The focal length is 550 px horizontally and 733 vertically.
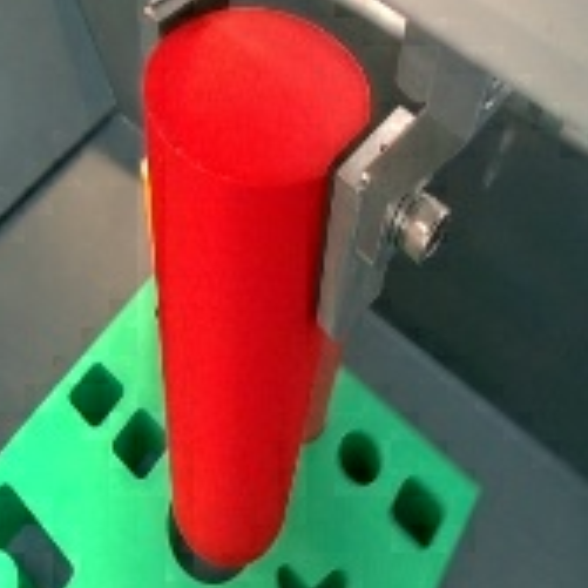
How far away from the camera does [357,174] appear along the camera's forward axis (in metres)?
0.109

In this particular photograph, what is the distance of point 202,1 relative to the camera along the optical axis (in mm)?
138

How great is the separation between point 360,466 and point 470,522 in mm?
81

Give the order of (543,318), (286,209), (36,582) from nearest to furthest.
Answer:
(286,209), (36,582), (543,318)

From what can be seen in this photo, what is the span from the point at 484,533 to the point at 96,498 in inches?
9.83

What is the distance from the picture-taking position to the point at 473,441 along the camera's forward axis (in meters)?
0.400

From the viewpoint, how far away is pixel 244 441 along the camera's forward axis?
0.536 ft

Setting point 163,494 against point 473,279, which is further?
point 473,279

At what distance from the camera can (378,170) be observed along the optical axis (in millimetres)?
110

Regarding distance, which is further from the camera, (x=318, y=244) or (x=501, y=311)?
(x=501, y=311)

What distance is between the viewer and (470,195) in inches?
14.29

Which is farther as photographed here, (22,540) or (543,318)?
(543,318)

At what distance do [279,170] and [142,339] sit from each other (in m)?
0.264

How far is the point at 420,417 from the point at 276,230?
315mm

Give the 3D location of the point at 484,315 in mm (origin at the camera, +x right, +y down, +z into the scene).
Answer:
(128, 11, 387)

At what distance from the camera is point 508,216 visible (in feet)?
1.156

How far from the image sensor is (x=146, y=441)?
34.9 cm

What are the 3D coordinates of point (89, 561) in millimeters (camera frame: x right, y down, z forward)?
(-112, 110, 286)

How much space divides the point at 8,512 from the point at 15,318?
13.2cm

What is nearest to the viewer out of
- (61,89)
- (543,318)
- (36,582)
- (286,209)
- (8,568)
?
(286,209)

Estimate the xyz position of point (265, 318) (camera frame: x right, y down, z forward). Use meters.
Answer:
(-0.007, 0.004, 0.131)

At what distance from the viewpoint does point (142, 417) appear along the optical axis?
333 millimetres
